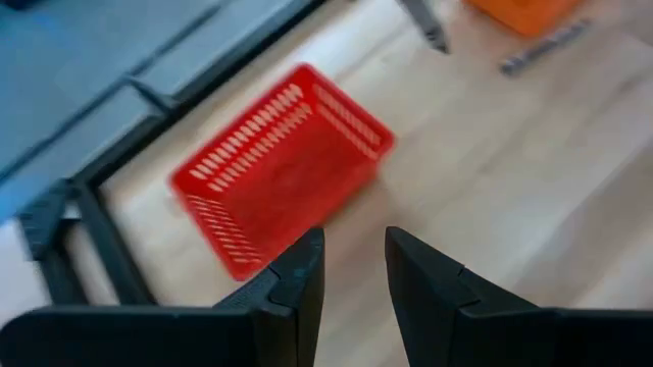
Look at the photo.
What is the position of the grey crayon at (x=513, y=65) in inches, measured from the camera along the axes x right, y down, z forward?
6.6, -4.3, 11.7

